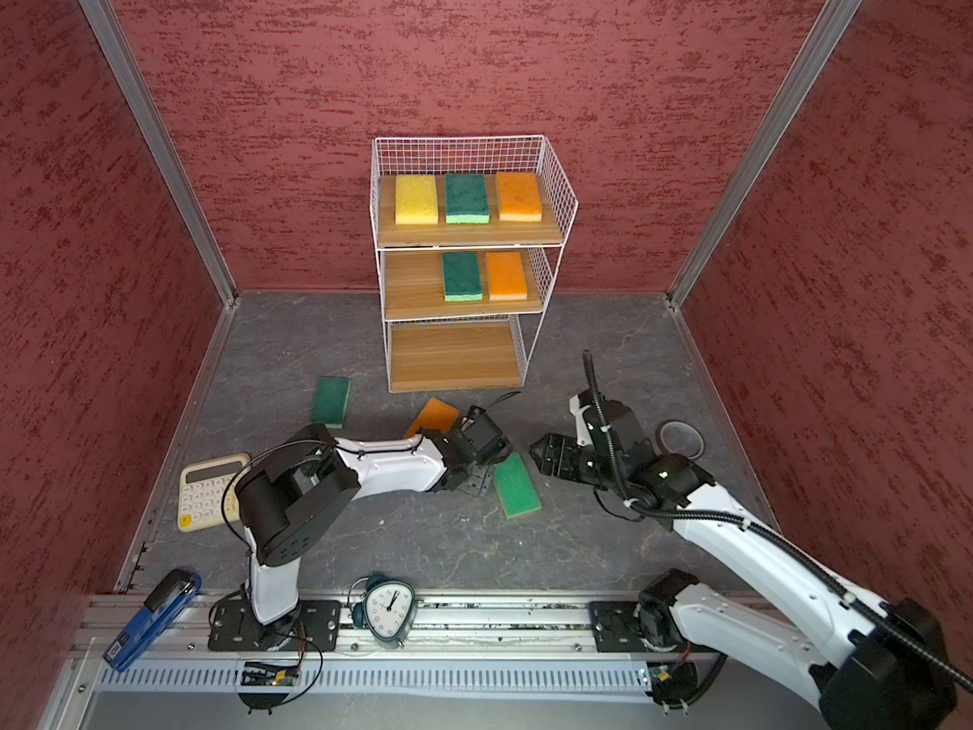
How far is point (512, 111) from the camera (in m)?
0.89
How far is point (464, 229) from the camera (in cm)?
75.7
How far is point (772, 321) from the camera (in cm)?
92.4
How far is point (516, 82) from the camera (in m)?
0.85
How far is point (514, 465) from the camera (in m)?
0.93
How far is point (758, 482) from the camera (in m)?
0.97
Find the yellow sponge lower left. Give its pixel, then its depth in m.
(416, 194), 0.779 m
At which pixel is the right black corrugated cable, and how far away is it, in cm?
(835, 588), 44.0 cm
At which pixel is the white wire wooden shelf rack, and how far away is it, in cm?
(472, 232), 75.1 cm
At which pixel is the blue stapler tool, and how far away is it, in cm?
(177, 588), 76.7 cm
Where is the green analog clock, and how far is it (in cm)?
(385, 608), 74.1 cm
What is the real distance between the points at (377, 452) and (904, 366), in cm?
75.4
